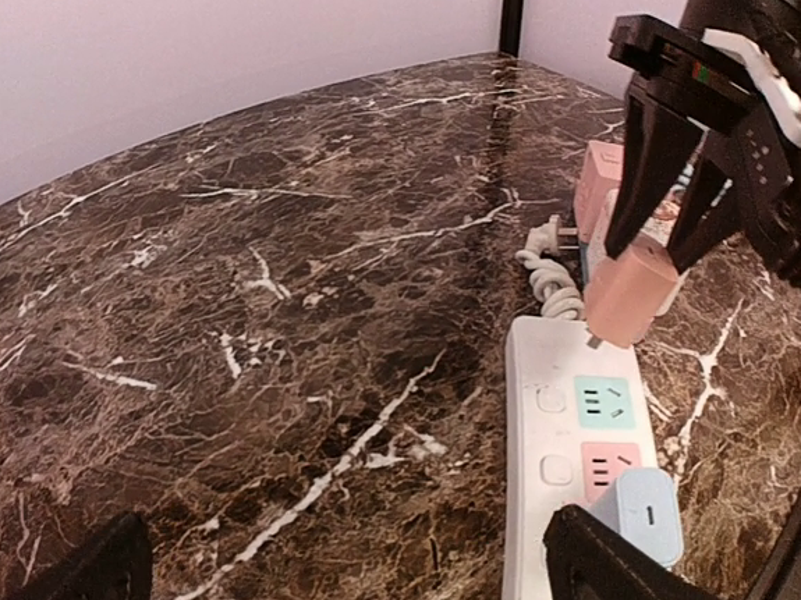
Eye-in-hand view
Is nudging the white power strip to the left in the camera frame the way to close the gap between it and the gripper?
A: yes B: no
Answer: A: yes
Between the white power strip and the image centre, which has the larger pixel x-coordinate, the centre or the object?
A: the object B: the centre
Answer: A: the object
